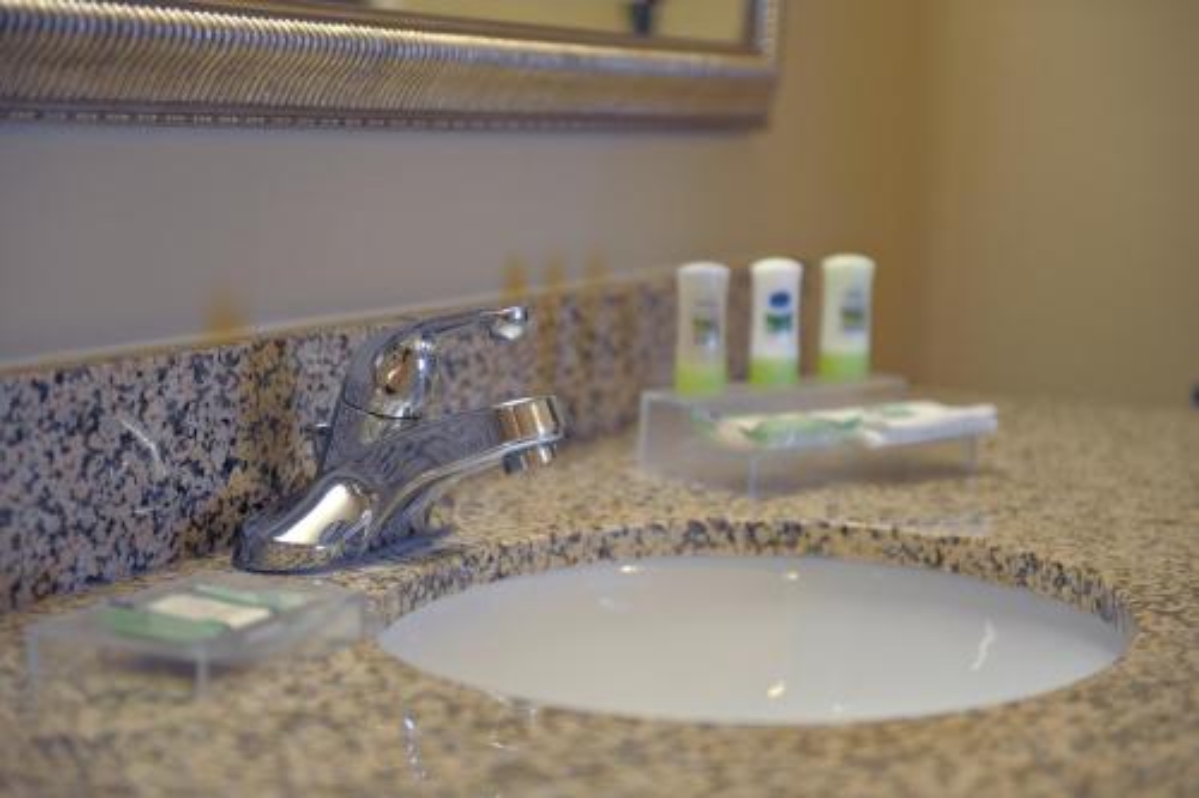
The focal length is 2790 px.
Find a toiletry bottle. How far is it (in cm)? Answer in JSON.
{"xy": [701, 329], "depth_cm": 156.7}
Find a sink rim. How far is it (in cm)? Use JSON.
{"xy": [790, 545], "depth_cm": 141.8}
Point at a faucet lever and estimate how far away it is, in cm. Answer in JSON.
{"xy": [413, 360], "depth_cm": 131.9}
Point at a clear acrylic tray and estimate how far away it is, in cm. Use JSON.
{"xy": [787, 461], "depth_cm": 155.6}
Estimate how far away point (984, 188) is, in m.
1.965
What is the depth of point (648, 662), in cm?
134.1
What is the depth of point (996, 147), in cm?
195.6
